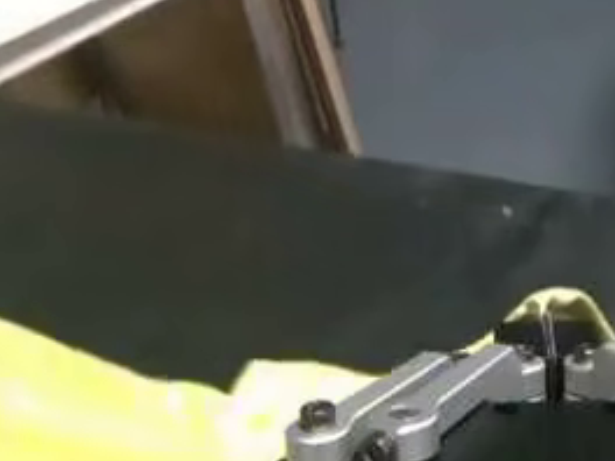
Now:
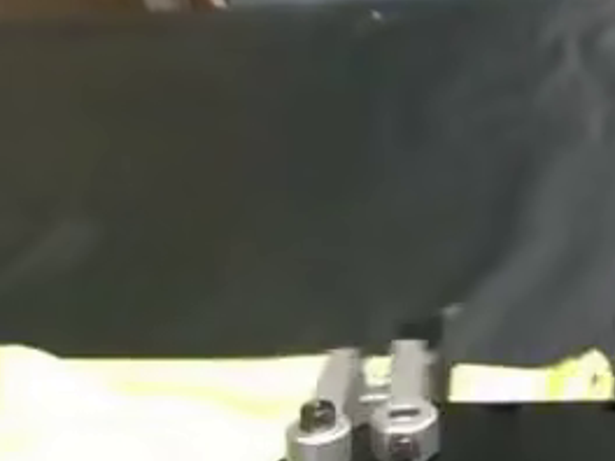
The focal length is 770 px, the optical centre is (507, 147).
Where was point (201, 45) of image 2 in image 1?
[295, 216]
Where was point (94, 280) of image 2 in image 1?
out of view
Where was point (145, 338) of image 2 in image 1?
out of view
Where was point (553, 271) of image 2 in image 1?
out of view
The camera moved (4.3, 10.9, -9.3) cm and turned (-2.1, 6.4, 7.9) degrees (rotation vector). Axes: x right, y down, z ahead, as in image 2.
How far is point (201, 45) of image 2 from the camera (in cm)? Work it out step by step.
Match in image 1: (295, 216)
Lens distortion: small
With the camera's turn undone = (295, 216) rotated by (2.1, -6.4, -7.9) degrees = (210, 225)
Parallax in y = 225 − 45 = 180 px
Pixels from centre = 225 − 147 = 78 px
Depth = (focal length × move down − pixels from centre × move ahead) ÷ parallax = (770 × 10.9 − 78 × (-9.3)) ÷ 180 = (8393 − (-725.4)) ÷ 180 = 9118.4 ÷ 180 = 50.7 cm
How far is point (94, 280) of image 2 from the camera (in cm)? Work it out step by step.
Match in image 1: out of view, so can't triangulate
Depth ≈ 32.8 cm
